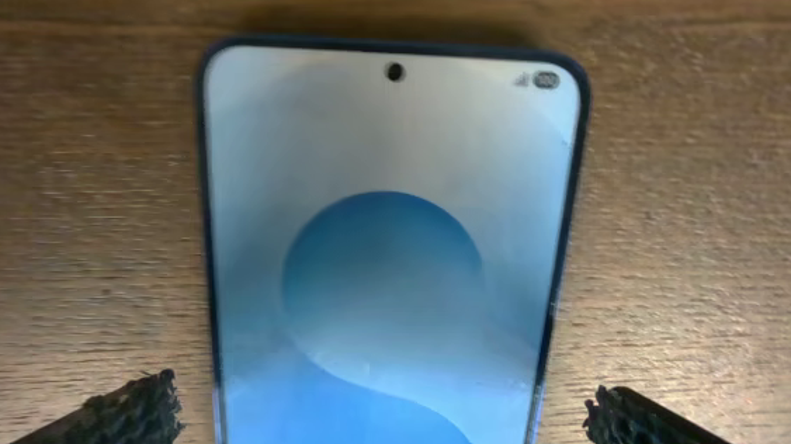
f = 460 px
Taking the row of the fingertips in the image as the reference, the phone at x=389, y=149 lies above it.
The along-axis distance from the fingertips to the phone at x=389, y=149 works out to 2.3 centimeters.
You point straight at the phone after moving 0.0 centimeters right and 4.9 centimeters up.
